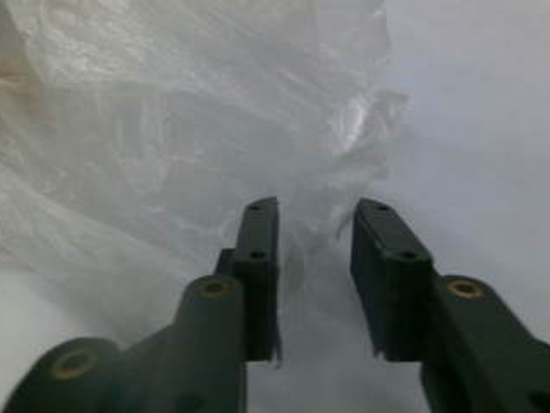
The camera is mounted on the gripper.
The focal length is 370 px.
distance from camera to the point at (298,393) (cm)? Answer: I'd estimate 10.4 cm.
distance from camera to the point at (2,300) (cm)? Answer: I'd estimate 13.2 cm.
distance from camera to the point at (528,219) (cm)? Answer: I'd estimate 12.5 cm.
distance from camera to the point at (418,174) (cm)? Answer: I'd estimate 13.6 cm.
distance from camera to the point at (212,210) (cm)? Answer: I'd estimate 13.8 cm.
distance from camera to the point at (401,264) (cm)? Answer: I'd estimate 7.2 cm.
